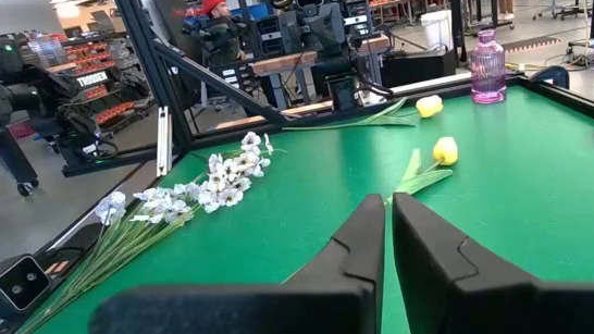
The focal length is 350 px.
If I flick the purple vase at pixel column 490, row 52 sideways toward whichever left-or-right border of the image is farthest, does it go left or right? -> left
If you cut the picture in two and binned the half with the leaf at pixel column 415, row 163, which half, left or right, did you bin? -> right
